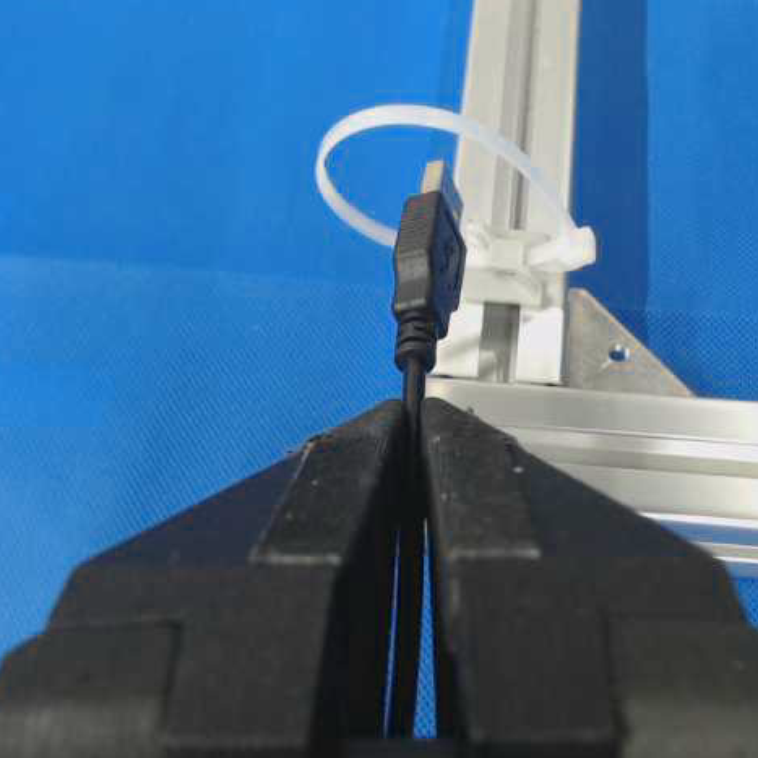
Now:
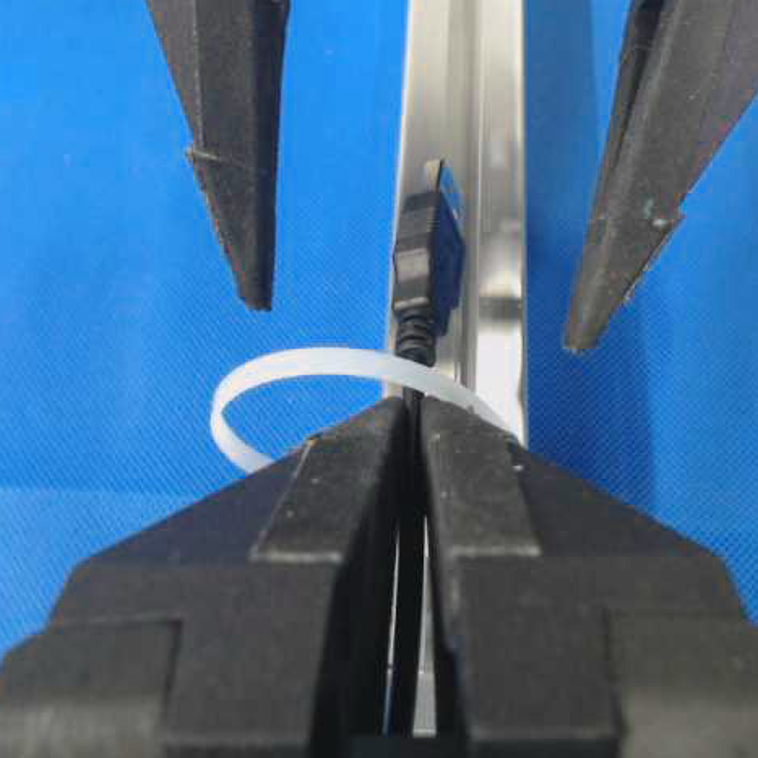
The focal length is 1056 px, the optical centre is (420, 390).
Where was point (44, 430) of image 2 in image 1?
[170, 227]
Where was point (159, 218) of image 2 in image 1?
[268, 69]
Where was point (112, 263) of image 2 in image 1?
[228, 103]
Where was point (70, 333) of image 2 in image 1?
[192, 155]
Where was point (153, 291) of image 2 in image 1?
[261, 125]
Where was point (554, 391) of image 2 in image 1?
[595, 211]
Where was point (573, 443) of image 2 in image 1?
[609, 251]
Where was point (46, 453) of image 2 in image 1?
[171, 244]
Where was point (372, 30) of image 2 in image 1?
out of view
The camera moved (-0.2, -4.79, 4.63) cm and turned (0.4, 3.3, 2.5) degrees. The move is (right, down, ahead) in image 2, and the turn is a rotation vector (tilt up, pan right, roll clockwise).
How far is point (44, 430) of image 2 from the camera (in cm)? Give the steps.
Same point in image 1: (170, 227)
Lens distortion: small
Without the rotation = (170, 227) rotated by (-0.4, -3.3, -2.5) degrees = (98, 245)
Disparity in y = 245 - 430 = -185 px
Pixels from centre = 245 - 390 = -145 px
Depth = (focal length * move down - pixels from centre * move ahead) / disparity = (1056 * (-4.79) - (-145) * 4.63) / (-185) = (-5058.24 - (-671.35)) / (-185) = -4386.89 / (-185) = 23.7 cm
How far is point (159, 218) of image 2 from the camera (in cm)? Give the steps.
Same point in image 1: (268, 69)
Lens distortion: small
Without the rotation = (268, 69) rotated by (-0.4, -3.3, -2.5) degrees = (192, 82)
Disparity in y = 82 - 218 = -136 px
Pixels from centre = 82 - 390 = -308 px
Depth = (focal length * move down - pixels from centre * move ahead) / disparity = (1056 * (-4.79) - (-308) * 4.63) / (-136) = (-5058.24 - (-1426.04)) / (-136) = -3632.2 / (-136) = 26.7 cm
